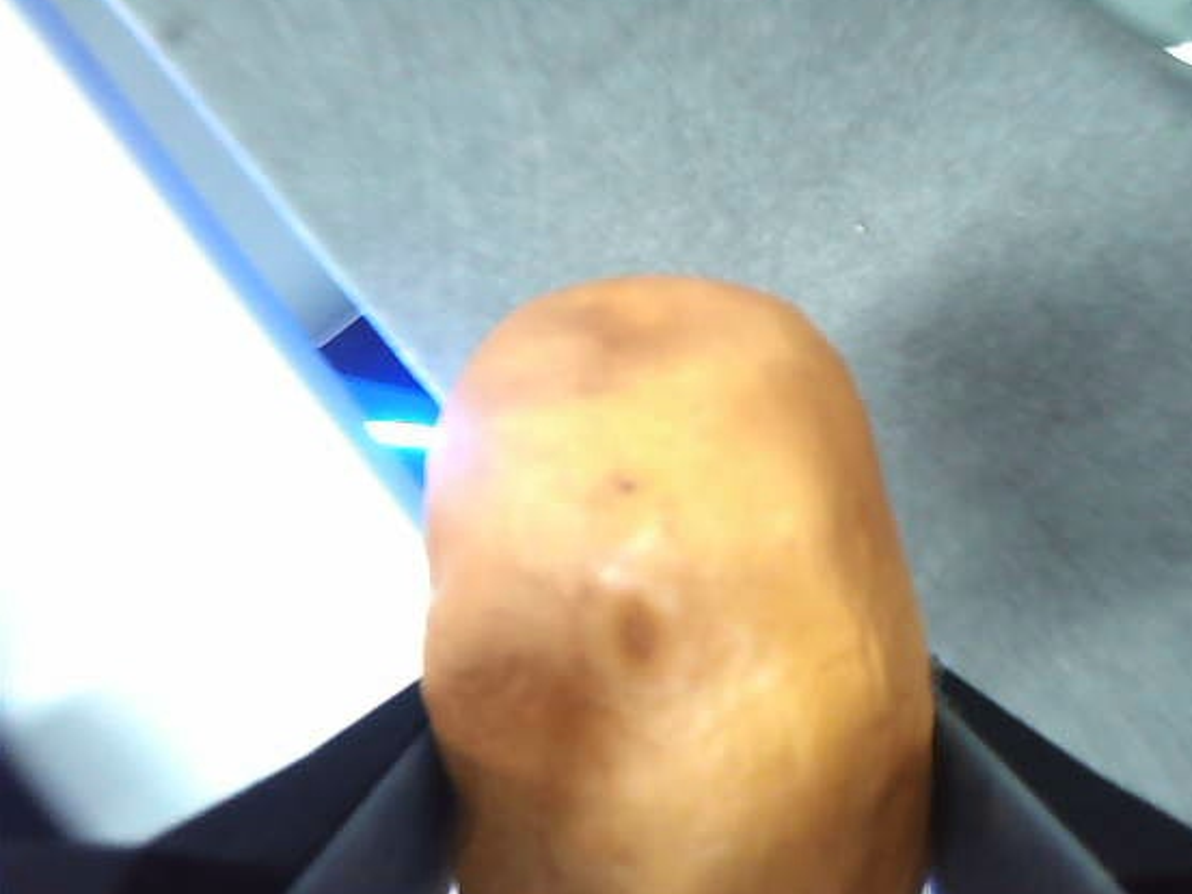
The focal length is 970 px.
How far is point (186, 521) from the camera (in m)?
0.254
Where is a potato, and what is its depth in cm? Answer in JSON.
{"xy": [681, 702], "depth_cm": 8.4}
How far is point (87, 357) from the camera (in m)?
0.251
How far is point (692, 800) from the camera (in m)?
0.083
